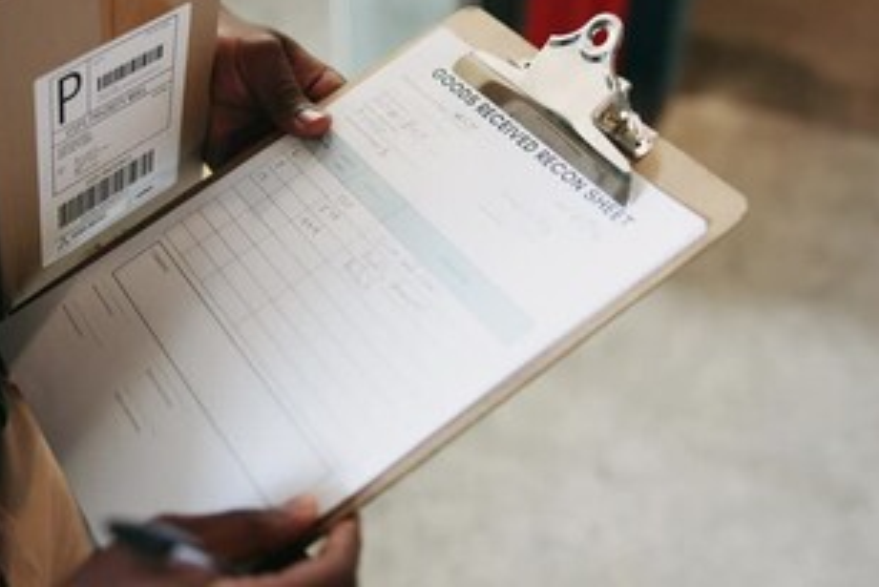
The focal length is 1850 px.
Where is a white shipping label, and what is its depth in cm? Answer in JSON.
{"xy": [110, 133], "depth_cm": 82.7}
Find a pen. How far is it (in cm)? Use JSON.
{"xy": [161, 542], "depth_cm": 71.3}
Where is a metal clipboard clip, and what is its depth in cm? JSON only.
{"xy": [571, 101], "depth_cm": 86.3}
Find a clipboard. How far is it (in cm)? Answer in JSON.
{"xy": [210, 359], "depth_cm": 82.5}
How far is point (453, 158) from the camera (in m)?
0.873
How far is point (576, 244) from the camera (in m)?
0.833
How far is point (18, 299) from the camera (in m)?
0.866
